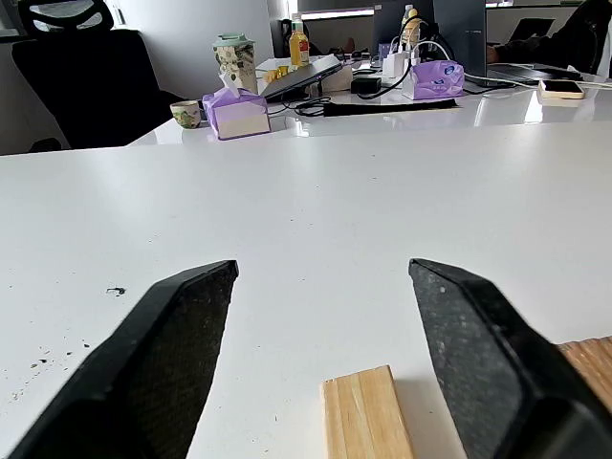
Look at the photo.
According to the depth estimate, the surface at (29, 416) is 15 centimeters from the camera.
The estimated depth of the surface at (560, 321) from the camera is 19 centimeters.
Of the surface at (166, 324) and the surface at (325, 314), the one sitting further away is the surface at (325, 314).
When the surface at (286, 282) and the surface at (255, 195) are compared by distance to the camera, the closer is the surface at (286, 282).
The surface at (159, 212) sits 34 centimeters from the camera.
